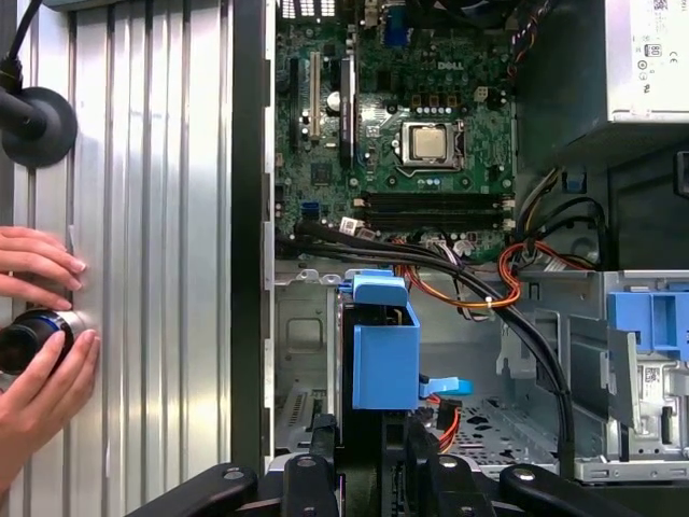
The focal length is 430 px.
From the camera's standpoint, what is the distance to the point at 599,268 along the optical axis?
435 millimetres

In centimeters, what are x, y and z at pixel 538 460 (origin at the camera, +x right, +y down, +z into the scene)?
(13.9, 14.1, 30.3)

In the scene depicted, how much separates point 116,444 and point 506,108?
531 mm

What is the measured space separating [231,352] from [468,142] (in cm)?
31.5

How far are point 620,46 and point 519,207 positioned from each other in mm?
174

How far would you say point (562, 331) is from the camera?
0.338 m

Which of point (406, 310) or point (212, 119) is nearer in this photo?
point (406, 310)

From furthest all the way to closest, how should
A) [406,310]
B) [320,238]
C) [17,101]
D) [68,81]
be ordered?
[68,81], [17,101], [320,238], [406,310]

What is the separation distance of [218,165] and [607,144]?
14.18 inches

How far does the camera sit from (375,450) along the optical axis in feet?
0.432

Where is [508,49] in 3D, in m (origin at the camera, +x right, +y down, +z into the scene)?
(0.170, -0.223, 0.437)

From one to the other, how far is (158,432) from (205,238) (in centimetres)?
20.6

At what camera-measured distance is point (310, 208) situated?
41.9cm

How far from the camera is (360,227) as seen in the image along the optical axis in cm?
38.0

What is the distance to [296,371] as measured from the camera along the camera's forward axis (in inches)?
17.14

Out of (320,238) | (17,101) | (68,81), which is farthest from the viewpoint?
(68,81)

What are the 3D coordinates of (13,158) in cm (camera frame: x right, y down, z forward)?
(-34.1, -10.8, 43.3)

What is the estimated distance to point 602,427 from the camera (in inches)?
11.40

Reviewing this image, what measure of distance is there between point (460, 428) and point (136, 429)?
325 mm

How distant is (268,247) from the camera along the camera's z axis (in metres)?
0.278

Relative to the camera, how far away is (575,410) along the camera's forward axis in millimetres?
320

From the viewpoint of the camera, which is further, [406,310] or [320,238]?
[320,238]
